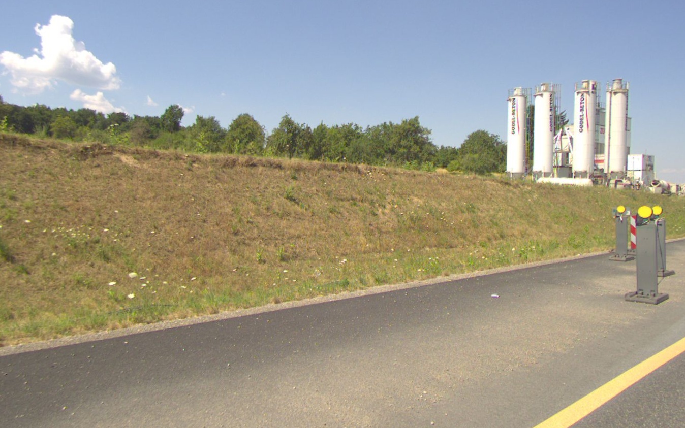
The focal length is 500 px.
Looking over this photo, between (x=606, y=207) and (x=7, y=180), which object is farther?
(x=606, y=207)

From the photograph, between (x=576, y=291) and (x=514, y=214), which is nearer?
(x=576, y=291)

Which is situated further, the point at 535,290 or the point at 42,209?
the point at 42,209

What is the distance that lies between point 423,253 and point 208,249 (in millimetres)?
6439

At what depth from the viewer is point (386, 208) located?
17407mm

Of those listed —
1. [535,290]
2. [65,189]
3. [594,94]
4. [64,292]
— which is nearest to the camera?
[64,292]

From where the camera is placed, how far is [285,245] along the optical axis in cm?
1267

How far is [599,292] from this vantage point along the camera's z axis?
8.83 metres

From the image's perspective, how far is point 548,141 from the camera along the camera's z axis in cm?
8014

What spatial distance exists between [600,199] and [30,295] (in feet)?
107

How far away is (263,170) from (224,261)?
5.12 metres

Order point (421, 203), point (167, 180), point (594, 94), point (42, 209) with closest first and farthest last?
point (42, 209)
point (167, 180)
point (421, 203)
point (594, 94)

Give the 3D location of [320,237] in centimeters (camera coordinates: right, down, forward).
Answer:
(-61, 62, 1384)

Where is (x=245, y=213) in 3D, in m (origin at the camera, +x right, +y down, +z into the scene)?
(-2.58, -0.01, 13.16)

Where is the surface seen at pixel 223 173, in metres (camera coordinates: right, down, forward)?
(-3.46, -1.13, 14.37)

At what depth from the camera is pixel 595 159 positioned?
257ft

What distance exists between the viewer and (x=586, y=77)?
7855cm

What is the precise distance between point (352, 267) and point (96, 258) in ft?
19.7

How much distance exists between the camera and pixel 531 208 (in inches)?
974

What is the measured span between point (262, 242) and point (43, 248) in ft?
16.1

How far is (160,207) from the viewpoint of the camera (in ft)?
38.6

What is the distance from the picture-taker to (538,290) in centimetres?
900

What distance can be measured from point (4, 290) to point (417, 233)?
1200 centimetres
